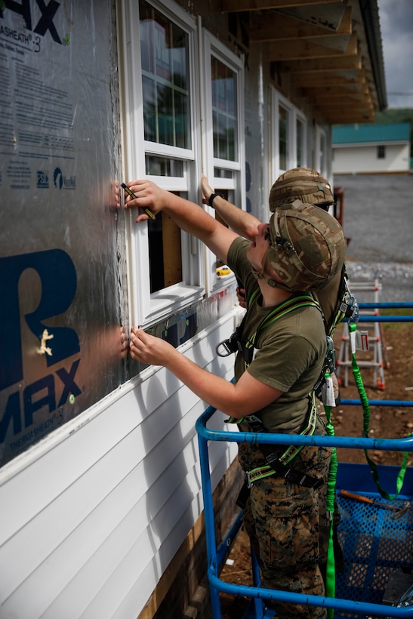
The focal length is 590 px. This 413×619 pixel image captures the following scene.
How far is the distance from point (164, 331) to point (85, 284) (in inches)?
36.2

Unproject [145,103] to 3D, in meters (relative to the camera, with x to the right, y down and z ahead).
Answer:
(-0.29, -0.98, 2.83)

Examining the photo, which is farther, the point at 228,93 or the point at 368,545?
the point at 228,93

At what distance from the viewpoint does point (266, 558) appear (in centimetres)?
258

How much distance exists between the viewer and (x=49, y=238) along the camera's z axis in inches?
74.9

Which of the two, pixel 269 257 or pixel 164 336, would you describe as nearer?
pixel 269 257

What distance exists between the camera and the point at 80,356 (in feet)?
7.07

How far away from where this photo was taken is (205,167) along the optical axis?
360 cm

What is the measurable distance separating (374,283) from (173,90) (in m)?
5.74

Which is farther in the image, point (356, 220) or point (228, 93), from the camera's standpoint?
point (356, 220)

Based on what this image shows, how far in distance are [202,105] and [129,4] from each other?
43.1 inches

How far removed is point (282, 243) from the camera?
2.18m

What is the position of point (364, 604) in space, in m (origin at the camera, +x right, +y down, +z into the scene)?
(0.65, 1.21, 2.43)

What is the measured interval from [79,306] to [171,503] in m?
1.44

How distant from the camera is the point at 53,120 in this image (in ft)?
6.26

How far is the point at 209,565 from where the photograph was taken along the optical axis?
2.65 metres

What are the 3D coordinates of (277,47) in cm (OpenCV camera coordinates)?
(65, -242, 545)

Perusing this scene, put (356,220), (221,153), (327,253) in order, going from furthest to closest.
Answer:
(356,220) → (221,153) → (327,253)

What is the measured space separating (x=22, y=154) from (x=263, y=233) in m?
1.00

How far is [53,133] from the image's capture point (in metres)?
1.92

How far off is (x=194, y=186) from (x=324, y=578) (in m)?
2.37

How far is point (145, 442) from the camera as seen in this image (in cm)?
275

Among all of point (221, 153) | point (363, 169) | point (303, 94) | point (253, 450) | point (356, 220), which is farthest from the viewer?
point (363, 169)
